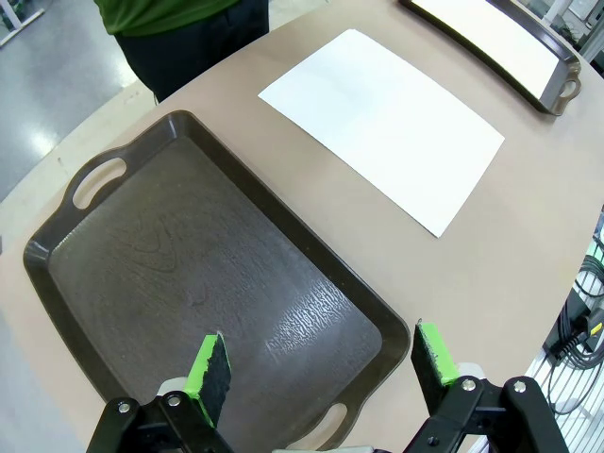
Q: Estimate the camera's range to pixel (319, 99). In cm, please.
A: 43.4 centimeters from the camera.
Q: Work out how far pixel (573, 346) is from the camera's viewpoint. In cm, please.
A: The depth is 45.9 centimeters.
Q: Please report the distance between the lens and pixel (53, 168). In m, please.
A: It's about 1.322 meters away.
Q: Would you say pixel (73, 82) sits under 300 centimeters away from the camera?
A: yep
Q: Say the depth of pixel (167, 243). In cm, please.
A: It's about 36.2 centimeters away.
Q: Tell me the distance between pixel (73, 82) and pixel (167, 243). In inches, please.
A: Somewhere around 70.7 inches.
